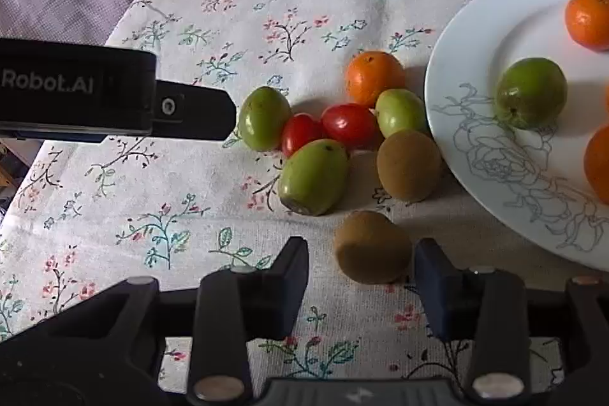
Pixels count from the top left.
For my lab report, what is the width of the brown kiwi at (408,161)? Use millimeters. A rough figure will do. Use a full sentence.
A grasp on the brown kiwi at (408,161) requires a jaw opening of about 26 mm.

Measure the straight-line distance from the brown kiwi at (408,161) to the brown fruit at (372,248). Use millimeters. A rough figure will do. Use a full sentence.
The real-world distance between the brown kiwi at (408,161) and the brown fruit at (372,248) is approximately 55 mm.

